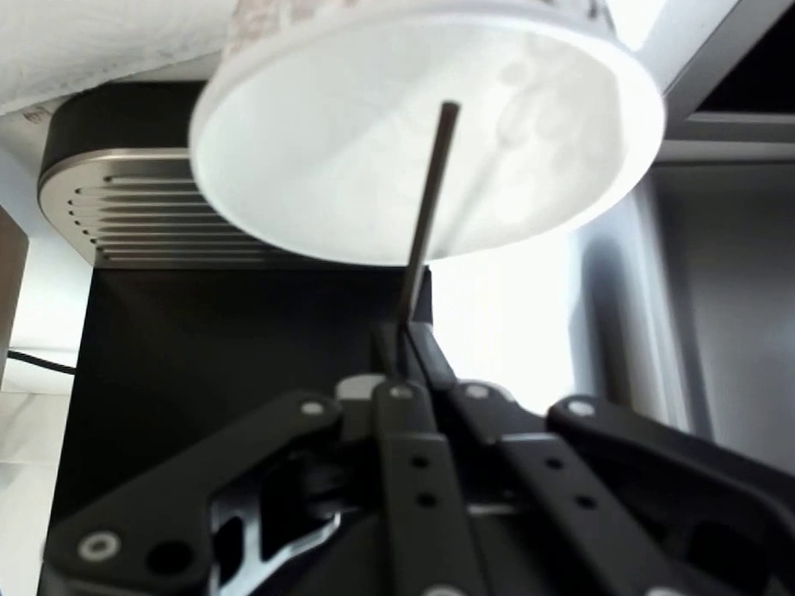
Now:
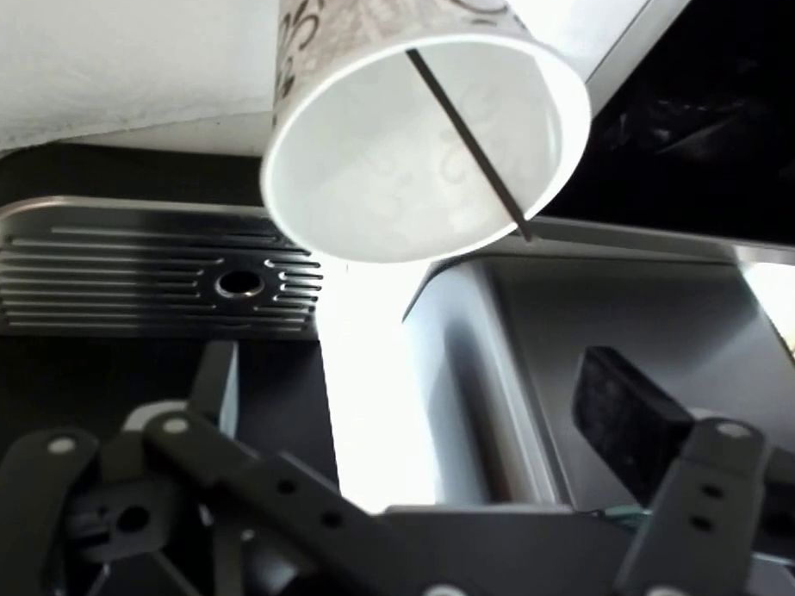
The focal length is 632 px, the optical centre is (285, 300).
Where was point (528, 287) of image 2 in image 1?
[708, 200]
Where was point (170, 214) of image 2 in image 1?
hidden
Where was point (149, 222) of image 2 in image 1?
hidden
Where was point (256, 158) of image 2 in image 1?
hidden
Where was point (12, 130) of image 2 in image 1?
[60, 77]
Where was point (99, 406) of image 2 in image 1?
[194, 338]
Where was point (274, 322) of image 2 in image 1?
hidden
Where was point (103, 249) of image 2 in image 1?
[168, 194]
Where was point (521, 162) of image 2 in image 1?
[588, 135]
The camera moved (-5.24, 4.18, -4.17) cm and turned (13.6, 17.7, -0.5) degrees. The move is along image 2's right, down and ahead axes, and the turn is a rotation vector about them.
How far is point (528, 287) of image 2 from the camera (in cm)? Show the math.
Match in image 1: (708, 200)
Lens distortion: small
Without the rotation = (708, 200) rotated by (-13.6, -17.7, 0.5) degrees = (465, 358)
Parallax in y = 358 - 287 = 71 px
Pixels from centre = 358 - 300 = 58 px
Depth = (focal length * move down - pixels from centre * move ahead) / parallax = (632 * 4.18 - 58 * (-4.17)) / 71 = (2641.76 - (-241.86)) / 71 = 2883.62 / 71 = 40.6 cm
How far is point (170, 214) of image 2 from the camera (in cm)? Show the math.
Match in image 1: hidden, so can't triangulate
Estimated depth ~ 29.2 cm
